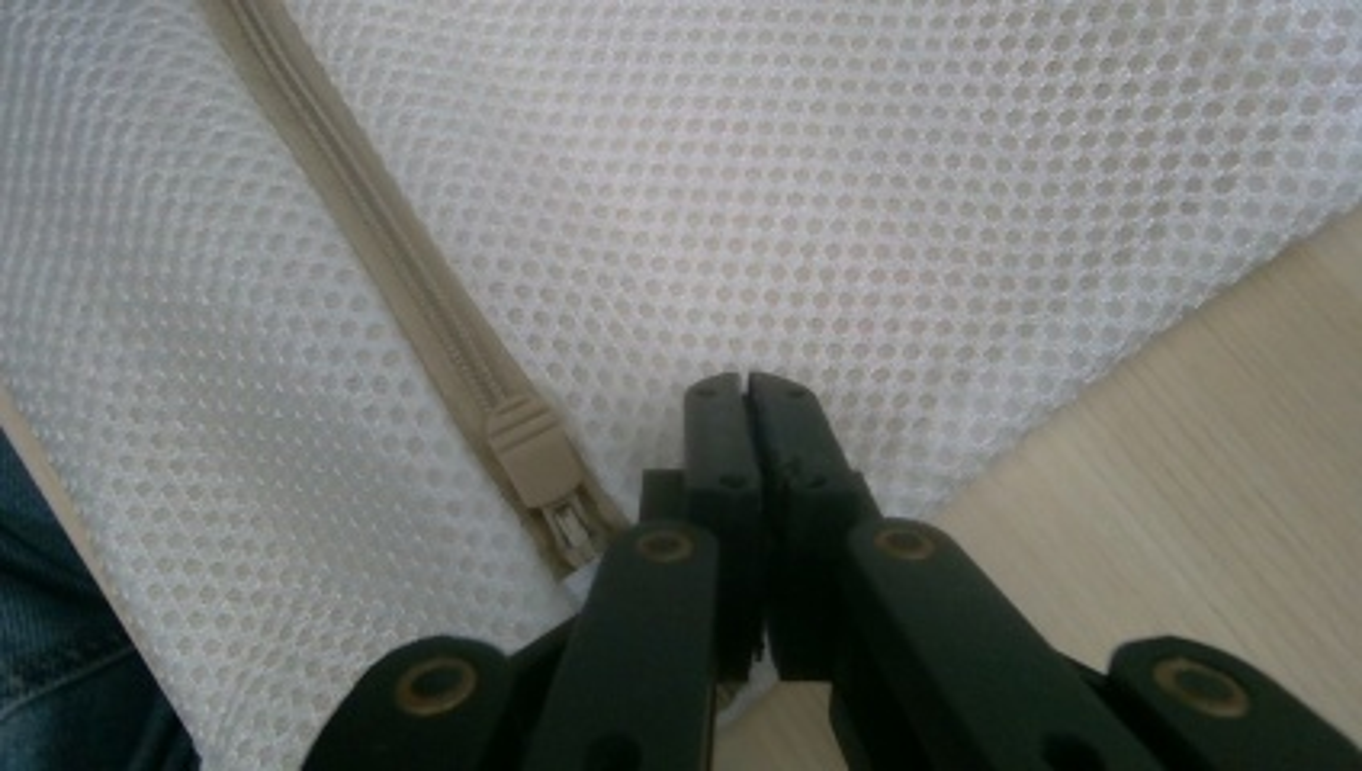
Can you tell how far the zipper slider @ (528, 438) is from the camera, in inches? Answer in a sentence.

The z-distance from the camera to the zipper slider @ (528, 438) is 3.8 inches.

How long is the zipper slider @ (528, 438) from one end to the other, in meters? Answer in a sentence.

In the real world, the longest dimension of the zipper slider @ (528, 438) is about 0.025 meters.

